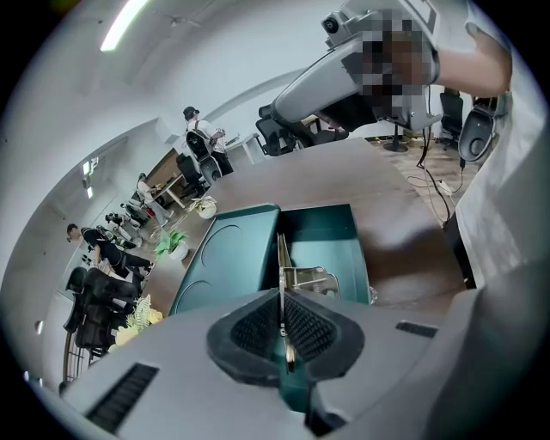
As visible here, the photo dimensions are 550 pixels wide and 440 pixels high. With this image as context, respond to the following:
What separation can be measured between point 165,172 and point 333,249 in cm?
437.8

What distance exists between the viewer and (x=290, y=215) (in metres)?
0.214

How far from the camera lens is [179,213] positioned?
292.9 cm

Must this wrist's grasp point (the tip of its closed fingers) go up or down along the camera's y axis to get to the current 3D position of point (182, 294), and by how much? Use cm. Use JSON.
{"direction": "down", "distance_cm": 5.6}

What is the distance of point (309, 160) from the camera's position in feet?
1.464

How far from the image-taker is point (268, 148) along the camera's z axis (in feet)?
5.964

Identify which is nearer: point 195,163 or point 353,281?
point 353,281

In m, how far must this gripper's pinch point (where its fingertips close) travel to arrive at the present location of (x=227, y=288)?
0.082

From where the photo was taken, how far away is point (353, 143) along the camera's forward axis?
426 millimetres

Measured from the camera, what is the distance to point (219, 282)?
0.153 m

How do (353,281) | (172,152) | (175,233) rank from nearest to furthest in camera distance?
(353,281) < (175,233) < (172,152)

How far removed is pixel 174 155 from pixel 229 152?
1472 millimetres

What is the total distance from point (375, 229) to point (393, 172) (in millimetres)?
198

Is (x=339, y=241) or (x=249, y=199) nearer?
(x=339, y=241)

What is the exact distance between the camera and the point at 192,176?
2.596 metres

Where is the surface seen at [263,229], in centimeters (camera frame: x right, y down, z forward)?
(-2.0, 1.2, 18.8)

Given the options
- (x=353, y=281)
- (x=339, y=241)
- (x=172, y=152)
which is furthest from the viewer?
(x=172, y=152)

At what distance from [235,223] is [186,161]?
3228mm

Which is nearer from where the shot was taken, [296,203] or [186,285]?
[186,285]

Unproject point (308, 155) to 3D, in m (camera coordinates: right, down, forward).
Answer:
(0.124, -0.264, 0.478)

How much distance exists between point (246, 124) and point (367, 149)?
8.036ft

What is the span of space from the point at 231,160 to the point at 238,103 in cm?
119.8

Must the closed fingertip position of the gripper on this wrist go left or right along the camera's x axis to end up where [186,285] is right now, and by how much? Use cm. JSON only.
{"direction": "left", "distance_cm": 14.8}

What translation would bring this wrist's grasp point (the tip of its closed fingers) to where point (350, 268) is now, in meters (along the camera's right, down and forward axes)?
(0.097, 0.014, 0.056)

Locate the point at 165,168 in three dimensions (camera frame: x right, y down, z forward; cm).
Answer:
(-303.5, -146.6, 272.2)

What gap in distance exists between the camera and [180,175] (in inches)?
108.97

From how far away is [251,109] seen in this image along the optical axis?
1.825m
